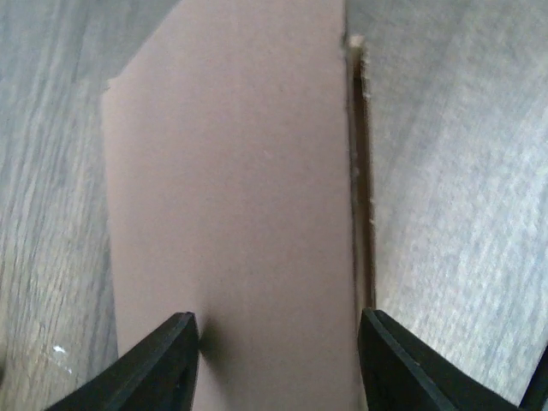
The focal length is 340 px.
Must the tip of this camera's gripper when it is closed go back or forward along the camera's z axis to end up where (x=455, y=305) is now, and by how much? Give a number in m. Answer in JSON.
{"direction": "forward", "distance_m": 0.058}

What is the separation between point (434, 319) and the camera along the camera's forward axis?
0.156 meters

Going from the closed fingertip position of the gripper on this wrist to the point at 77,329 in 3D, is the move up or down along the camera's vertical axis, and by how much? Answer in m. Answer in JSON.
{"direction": "down", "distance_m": 0.050}

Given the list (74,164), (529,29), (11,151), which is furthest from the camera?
(11,151)

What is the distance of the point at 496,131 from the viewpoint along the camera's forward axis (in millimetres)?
144

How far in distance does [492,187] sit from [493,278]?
0.132 ft

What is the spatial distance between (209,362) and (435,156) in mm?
128

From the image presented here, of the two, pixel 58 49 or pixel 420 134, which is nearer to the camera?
pixel 420 134

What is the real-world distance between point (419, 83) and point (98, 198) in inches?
8.00

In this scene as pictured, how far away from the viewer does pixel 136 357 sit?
0.065 m

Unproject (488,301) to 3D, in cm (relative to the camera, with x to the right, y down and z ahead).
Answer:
(9.4, 4.2, 14.8)

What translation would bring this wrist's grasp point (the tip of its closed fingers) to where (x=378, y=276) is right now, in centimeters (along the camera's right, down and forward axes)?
(4.9, -0.1, 6.9)

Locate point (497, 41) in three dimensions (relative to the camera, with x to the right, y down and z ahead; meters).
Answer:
(0.095, -0.072, 0.143)

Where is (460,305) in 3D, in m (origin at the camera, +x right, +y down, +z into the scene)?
(0.084, 0.044, 0.152)

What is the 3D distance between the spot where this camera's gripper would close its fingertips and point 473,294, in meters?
0.104

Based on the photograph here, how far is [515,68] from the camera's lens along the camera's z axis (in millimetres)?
141

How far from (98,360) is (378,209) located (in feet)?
0.695

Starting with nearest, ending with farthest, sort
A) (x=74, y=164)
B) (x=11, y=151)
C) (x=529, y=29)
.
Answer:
(x=529, y=29) < (x=74, y=164) < (x=11, y=151)

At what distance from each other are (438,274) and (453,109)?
75 millimetres

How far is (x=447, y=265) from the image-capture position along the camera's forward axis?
0.503ft

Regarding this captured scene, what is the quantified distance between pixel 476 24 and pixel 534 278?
0.113 metres

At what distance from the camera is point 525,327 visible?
0.144m

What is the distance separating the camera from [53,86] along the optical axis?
0.231 metres

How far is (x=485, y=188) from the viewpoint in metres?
0.147

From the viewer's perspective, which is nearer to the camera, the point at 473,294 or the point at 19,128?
the point at 473,294

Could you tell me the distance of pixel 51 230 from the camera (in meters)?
0.238

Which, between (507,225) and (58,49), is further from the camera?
(58,49)
